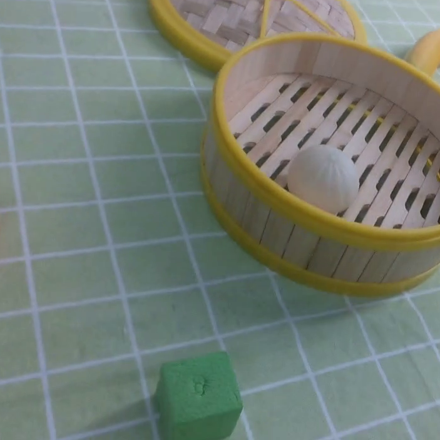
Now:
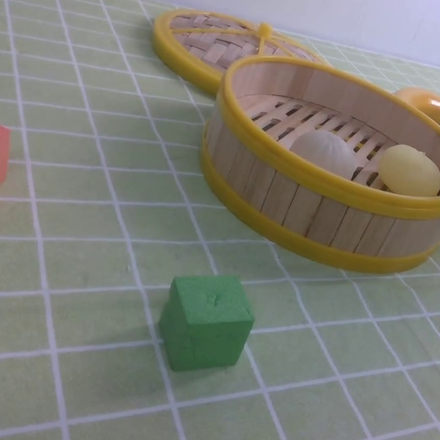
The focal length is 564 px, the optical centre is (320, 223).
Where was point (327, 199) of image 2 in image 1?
[324, 240]
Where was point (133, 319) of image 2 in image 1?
[129, 394]
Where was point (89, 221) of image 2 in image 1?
[84, 277]
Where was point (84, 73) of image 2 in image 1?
[76, 69]
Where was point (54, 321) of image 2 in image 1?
[52, 409]
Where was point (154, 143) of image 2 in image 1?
[151, 156]
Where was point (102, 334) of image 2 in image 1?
[98, 419]
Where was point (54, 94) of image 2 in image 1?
[44, 107]
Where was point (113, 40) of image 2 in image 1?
[106, 13]
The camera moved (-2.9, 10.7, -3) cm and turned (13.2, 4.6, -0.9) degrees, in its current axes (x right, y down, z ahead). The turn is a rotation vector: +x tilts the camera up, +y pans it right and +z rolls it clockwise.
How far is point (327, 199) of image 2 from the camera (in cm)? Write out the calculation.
Same point in image 1: (324, 240)
Lens distortion: small
Without the rotation = (324, 240) rotated by (-13.2, -4.6, 0.9) degrees = (276, 373)
Disparity in y = 373 - 199 = 174 px
Pixels from centre = 373 - 223 = 150 px
Depth = (focal length * move down - pixels from centre * move ahead) / disparity = (564 * 10.7 - 150 * (-3)) / 174 = (6034.8 - (-450)) / 174 = 6484.8 / 174 = 37.3 cm
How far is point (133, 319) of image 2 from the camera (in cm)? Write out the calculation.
Same point in image 1: (129, 394)
Lens distortion: small
Without the rotation = (129, 394) rotated by (-13.2, -4.6, 0.9) degrees = (49, 555)
Disparity in y = 555 - 319 = 236 px
Pixels from centre = 555 - 223 = 332 px
Depth = (focal length * move down - pixels from centre * move ahead) / disparity = (564 * 10.7 - 332 * (-3)) / 236 = (6034.8 - (-996)) / 236 = 7030.8 / 236 = 29.8 cm
